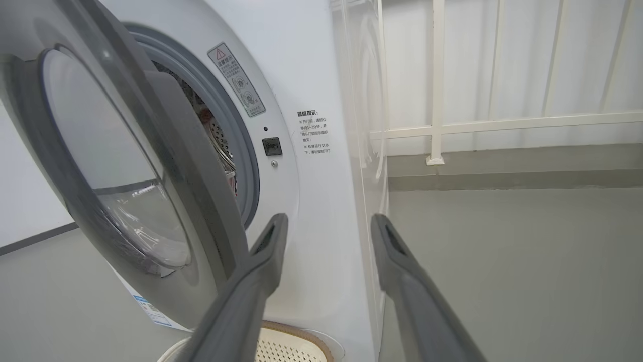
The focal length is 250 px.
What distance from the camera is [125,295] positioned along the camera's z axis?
844mm

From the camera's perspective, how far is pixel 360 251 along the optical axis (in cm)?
33.3

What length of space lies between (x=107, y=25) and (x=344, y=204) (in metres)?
0.25

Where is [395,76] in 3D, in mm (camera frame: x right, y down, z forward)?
(359, -614, 1190)

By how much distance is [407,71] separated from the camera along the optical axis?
3.806 ft

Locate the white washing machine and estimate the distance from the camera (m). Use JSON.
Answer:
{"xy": [311, 166], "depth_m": 0.289}

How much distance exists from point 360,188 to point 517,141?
128.6 cm

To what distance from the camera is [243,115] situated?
1.005ft

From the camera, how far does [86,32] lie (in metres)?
0.14

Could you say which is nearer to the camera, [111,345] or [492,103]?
[111,345]

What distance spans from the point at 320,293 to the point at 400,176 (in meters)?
0.90

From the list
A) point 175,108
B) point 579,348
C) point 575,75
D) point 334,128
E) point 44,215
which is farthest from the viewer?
point 44,215

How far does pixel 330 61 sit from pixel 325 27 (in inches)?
1.09

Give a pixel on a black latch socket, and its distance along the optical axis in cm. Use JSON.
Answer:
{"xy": [271, 146], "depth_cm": 31.4}

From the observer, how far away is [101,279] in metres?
0.95

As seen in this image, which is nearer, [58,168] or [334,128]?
[334,128]

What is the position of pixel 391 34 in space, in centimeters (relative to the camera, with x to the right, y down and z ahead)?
(32.4, -77.8, 111.9)

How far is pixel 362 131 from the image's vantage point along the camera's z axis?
0.33 meters

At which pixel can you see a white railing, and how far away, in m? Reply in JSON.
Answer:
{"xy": [437, 85], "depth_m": 1.064}

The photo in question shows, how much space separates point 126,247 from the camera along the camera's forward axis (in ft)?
1.54
